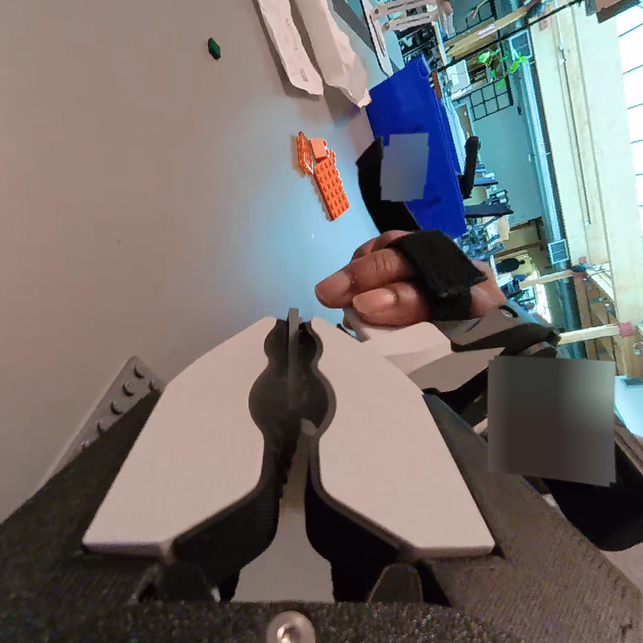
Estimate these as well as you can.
How much extra distance from the camera does pixel (85, 2) have compared with pixel (34, 355)?
Close to 57 mm.
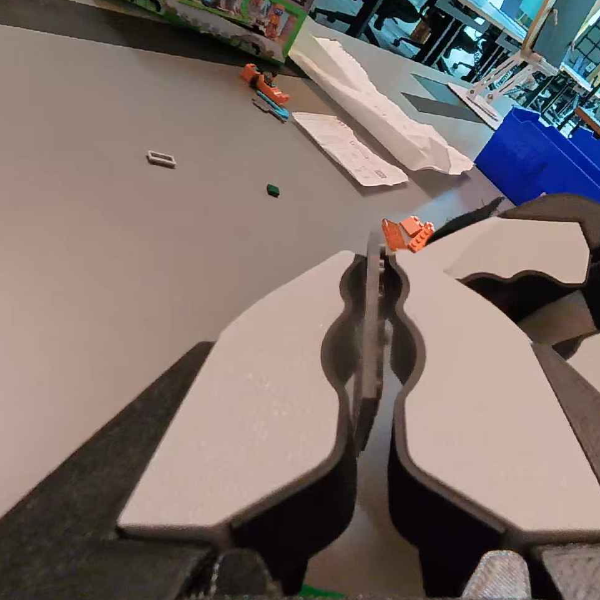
How much extra distance from the camera does pixel (331, 59) have compared with pixel (281, 363)?
Close to 446 mm.
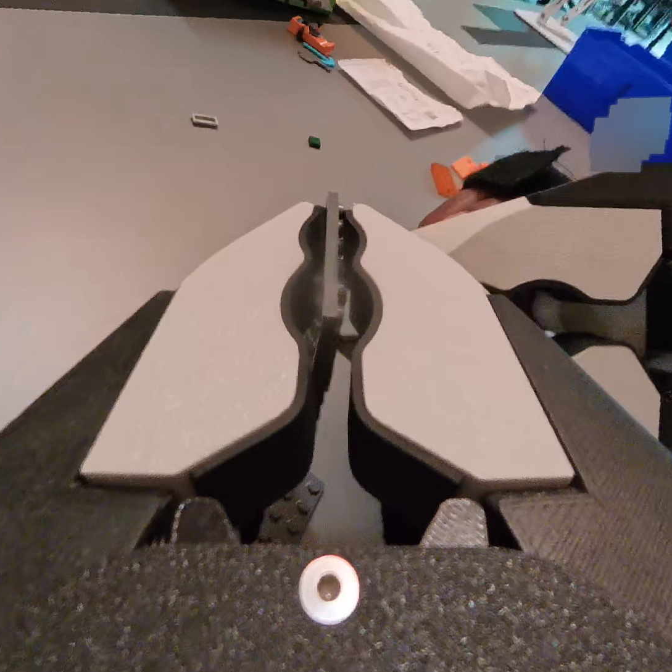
How much extra distance from the camera does pixel (149, 41) have compared with pixel (115, 95)?
Close to 41 mm.
